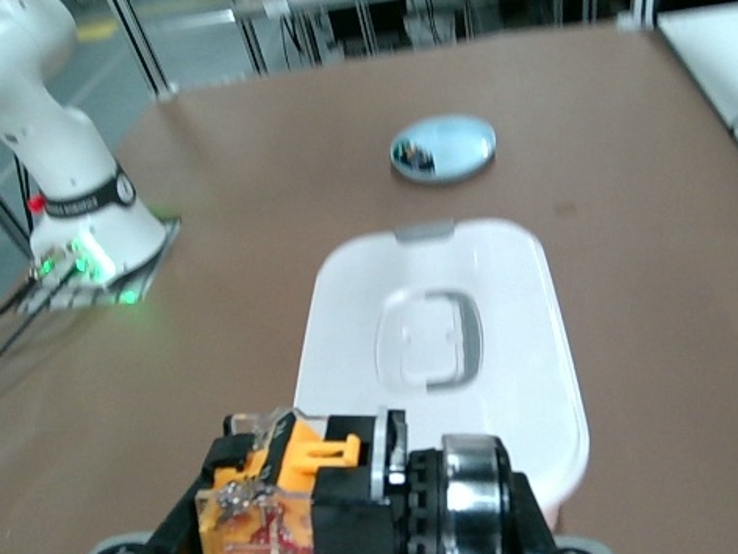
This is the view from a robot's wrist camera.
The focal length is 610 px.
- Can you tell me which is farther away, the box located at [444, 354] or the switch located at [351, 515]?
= box
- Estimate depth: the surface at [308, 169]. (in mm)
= 1120
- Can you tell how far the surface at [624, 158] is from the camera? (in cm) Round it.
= 95
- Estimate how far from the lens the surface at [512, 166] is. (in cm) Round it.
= 100
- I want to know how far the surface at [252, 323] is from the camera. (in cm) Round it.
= 84
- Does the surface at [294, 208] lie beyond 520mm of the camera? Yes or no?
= yes
